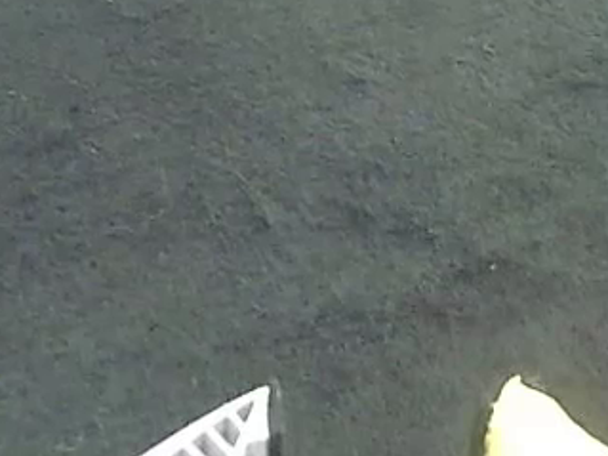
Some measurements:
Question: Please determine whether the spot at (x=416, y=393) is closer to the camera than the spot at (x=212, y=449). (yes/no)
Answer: no

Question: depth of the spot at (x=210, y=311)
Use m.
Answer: about 0.186m

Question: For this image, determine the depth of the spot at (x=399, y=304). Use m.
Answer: about 0.195m

